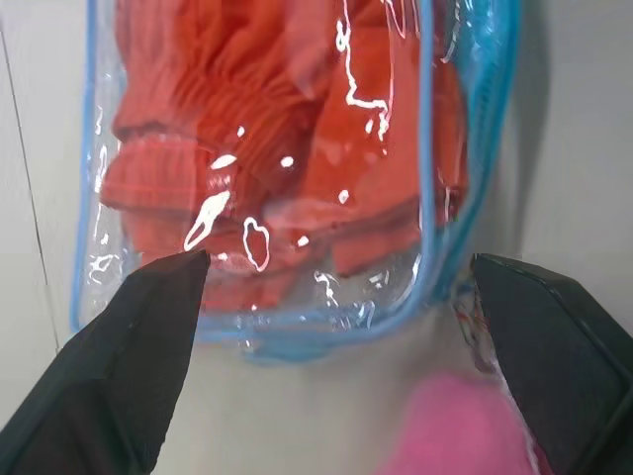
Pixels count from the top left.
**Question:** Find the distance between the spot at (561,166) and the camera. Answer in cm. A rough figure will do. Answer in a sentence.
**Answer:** Looking through the camera, the spot at (561,166) is about 15 cm away.

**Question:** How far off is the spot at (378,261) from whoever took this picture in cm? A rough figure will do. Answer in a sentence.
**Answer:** The camera's distance to the spot at (378,261) comes out to 14 cm.

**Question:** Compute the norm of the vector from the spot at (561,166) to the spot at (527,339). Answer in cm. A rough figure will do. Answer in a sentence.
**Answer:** The direct distance between the spot at (561,166) and the spot at (527,339) works out to 10 cm.

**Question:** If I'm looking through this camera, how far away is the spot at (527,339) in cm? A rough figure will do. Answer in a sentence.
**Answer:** Along the camera's viewing axis, the spot at (527,339) is 8 cm out.

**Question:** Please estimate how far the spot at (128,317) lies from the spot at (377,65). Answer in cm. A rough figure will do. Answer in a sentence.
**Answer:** The segment joining the spot at (128,317) and the spot at (377,65) has a length of 11 cm.

